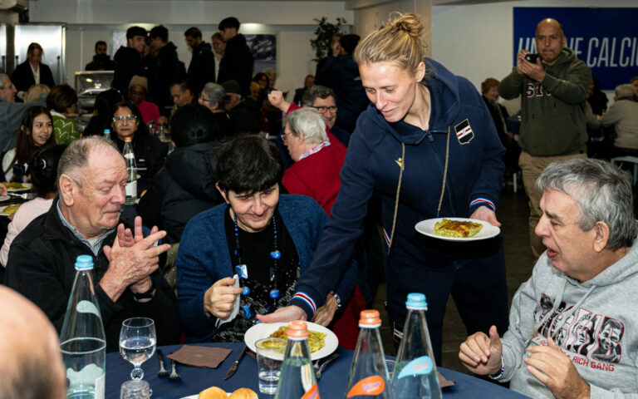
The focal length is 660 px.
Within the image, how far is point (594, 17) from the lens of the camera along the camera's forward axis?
1151cm

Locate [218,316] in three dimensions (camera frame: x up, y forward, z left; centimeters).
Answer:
(-37, 208, 32)

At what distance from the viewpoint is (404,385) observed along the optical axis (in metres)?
1.36

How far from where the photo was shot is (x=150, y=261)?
6.65ft

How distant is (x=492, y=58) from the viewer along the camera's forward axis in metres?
11.4

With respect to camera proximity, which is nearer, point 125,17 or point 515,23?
point 515,23

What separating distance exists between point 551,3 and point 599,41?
1.14 metres

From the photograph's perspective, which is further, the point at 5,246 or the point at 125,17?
the point at 125,17

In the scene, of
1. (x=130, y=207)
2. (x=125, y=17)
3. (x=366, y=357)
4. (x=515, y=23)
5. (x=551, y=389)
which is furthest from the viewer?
(x=125, y=17)

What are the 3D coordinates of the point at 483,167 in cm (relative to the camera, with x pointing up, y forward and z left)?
(13, 271, -67)

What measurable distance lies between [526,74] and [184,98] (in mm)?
3922

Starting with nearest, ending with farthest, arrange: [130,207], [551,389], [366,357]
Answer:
[366,357] < [551,389] < [130,207]

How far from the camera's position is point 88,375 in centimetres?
147

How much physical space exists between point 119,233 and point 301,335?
3.60 feet

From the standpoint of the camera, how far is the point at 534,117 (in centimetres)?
543

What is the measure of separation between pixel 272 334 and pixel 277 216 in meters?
0.78

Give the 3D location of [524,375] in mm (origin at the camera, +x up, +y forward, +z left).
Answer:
(-526, 1973, -615)

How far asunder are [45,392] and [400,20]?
202 cm

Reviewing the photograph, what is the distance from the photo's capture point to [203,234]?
2377 mm

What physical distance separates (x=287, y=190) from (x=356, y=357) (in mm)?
2473

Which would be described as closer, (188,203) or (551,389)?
(551,389)

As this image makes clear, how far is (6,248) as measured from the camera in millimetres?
3410

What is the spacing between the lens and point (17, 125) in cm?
589
